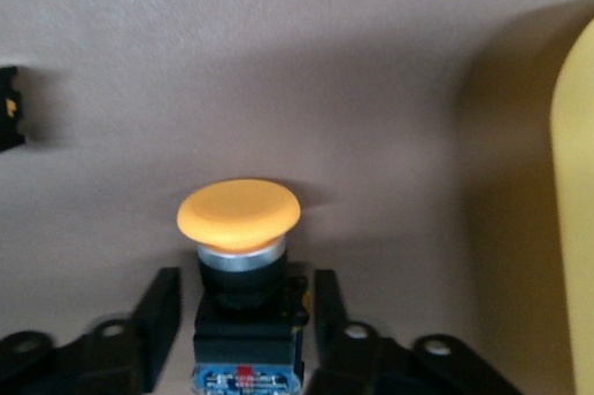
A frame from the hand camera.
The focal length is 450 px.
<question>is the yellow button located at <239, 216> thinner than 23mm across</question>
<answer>Nope</answer>
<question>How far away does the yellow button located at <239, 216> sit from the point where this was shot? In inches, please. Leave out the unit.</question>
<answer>5.4</answer>
